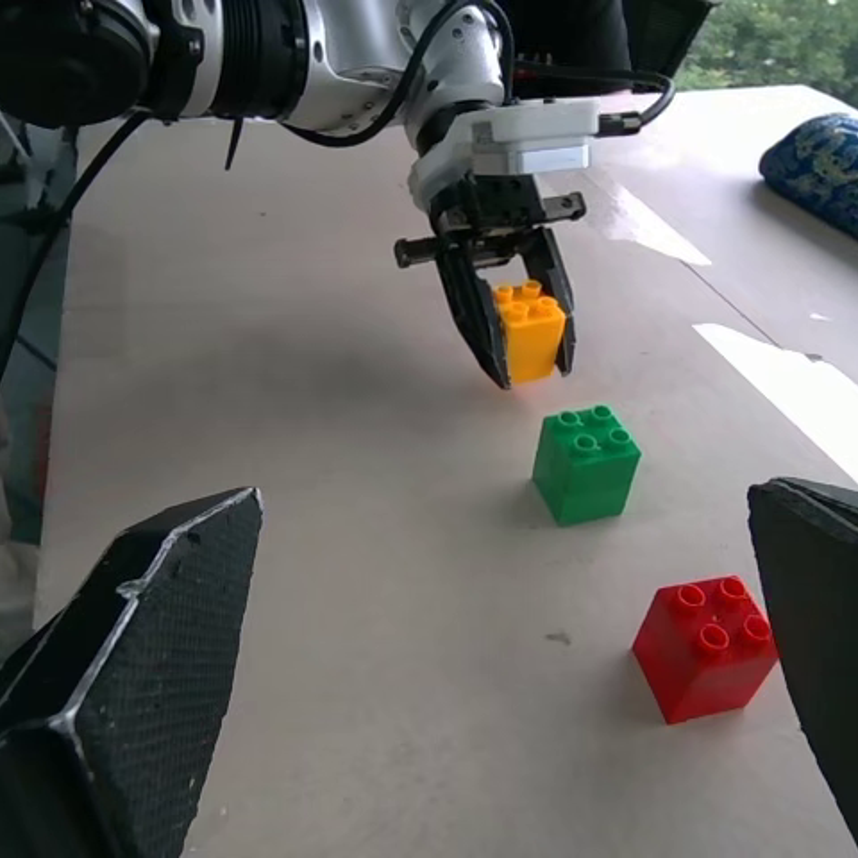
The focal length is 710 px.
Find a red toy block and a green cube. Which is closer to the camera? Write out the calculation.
Red toy block: at (705, 653), depth: about 20.4 cm
Green cube: at (587, 463), depth: about 26.2 cm
Compare the depths: 20.4 < 26.2
Answer: red toy block
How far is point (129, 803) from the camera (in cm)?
6.2
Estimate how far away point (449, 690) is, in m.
0.232
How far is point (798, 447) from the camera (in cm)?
33.1
